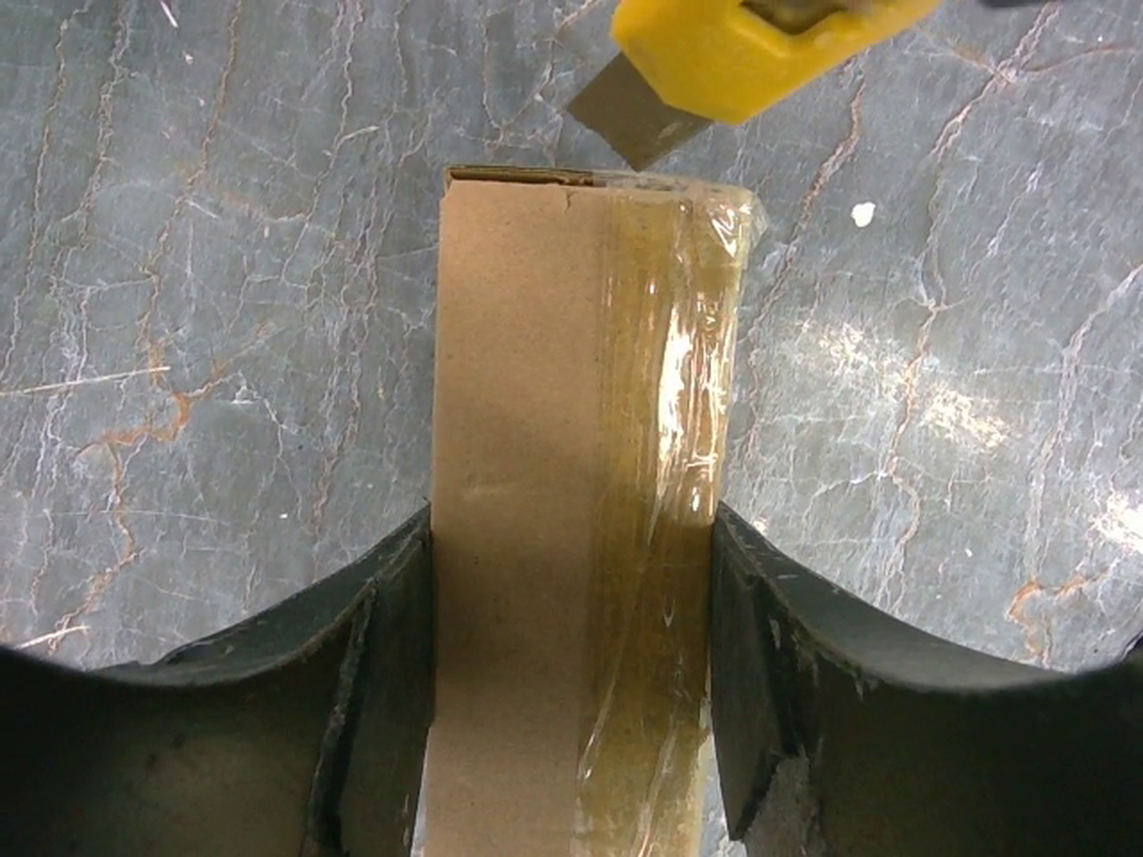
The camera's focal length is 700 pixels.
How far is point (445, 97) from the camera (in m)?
0.20
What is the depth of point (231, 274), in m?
0.21
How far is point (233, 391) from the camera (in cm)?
21.4
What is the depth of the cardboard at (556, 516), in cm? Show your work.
Actual span ≈ 5.0 cm
Endpoints: (432, 510), (710, 524)
Apparent span = √((710 - 432)² + (524 - 510)²) = 278 px
Distance = focal length · actual span / apparent span = 700 · 5.0 / 278 = 12.6 cm
